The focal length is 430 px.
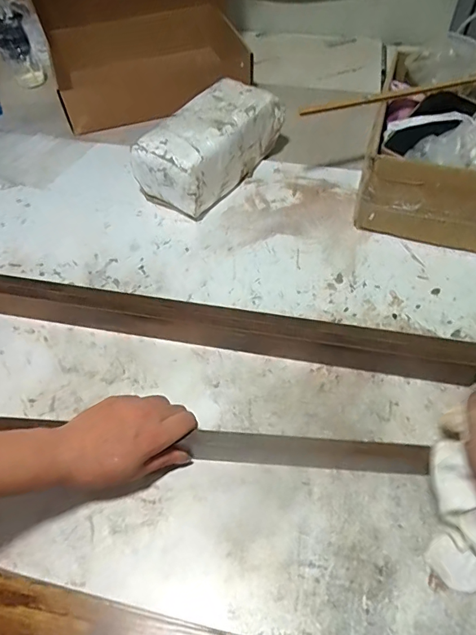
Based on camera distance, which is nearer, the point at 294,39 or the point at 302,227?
the point at 302,227

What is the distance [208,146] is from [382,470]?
0.462 m

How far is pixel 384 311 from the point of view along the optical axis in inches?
21.85

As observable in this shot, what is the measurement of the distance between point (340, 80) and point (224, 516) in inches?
35.17

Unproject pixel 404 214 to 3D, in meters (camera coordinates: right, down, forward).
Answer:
(0.230, -0.142, 0.593)

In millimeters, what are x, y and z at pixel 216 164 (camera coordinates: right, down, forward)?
(-30, -218, 612)

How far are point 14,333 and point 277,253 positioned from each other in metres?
0.365

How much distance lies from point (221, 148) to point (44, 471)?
18.37 inches

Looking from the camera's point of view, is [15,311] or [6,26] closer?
[15,311]

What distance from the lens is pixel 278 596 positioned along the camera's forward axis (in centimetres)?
36.9

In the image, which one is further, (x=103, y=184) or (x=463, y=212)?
(x=103, y=184)

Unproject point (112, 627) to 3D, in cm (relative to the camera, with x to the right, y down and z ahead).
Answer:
(-7.4, 18.4, 25.4)

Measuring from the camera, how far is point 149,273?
1.974ft

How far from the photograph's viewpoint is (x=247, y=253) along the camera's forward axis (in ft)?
2.028

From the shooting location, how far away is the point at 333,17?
104.3cm

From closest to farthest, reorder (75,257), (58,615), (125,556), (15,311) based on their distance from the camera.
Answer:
(58,615) → (125,556) → (15,311) → (75,257)

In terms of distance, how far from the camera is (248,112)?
64.1 cm

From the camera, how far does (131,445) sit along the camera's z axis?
375 millimetres

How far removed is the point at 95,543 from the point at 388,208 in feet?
1.745

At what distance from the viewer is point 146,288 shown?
0.584 m

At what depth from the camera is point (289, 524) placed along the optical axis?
402 mm

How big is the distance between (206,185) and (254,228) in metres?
0.094

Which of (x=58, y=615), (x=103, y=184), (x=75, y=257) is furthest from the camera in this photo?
(x=103, y=184)
